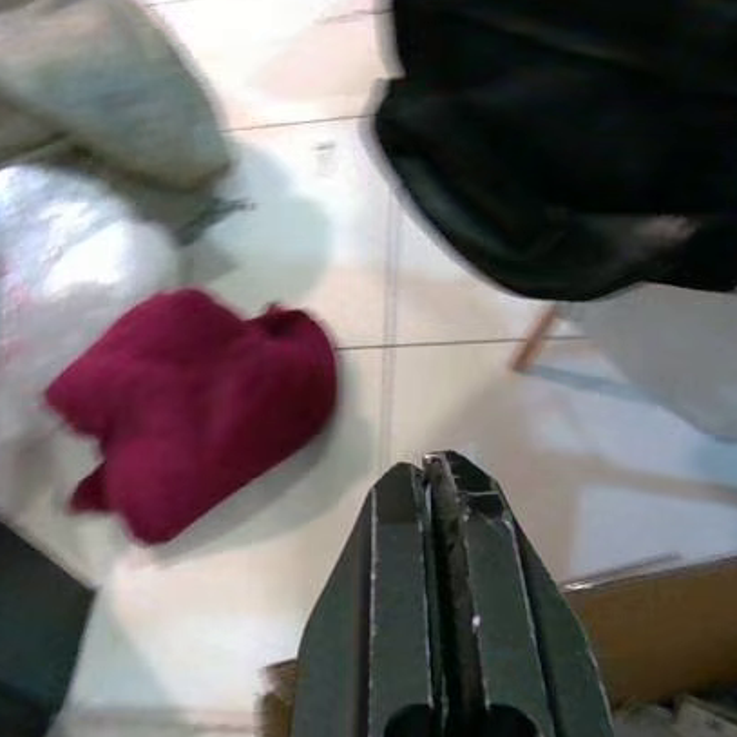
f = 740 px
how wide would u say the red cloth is 0.337 metres
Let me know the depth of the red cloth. 0.868 metres
